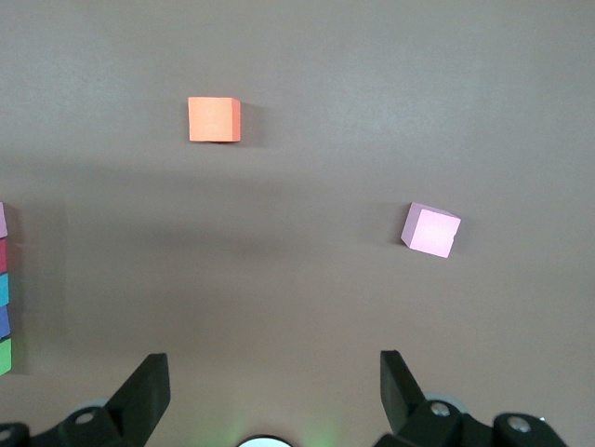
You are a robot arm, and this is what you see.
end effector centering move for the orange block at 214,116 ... Left: 10.5 cm; up: 17.0 cm.
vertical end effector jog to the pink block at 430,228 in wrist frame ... Up: 1.3 cm.
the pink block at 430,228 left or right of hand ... Right.
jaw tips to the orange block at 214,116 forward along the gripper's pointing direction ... 36.0 cm.
